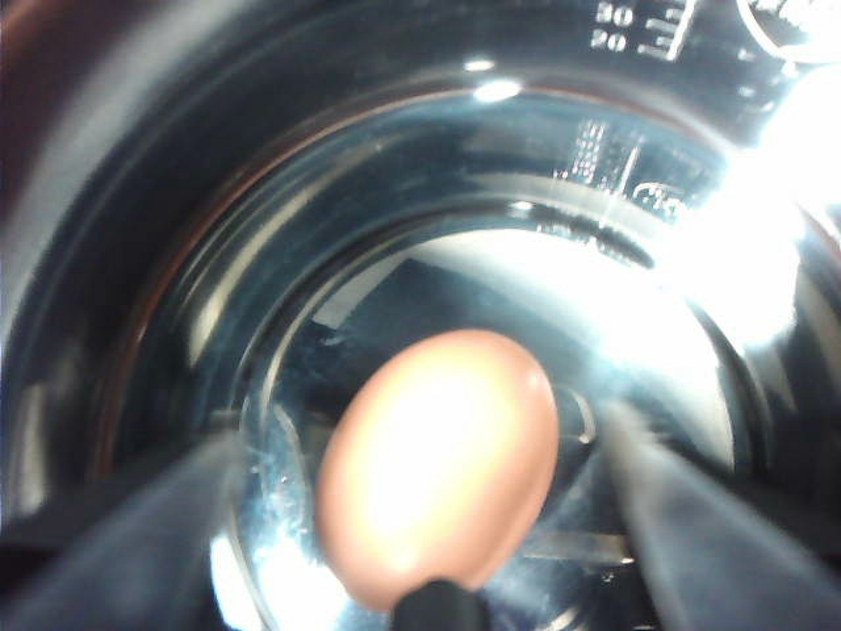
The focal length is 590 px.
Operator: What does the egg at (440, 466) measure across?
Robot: 4.0 cm
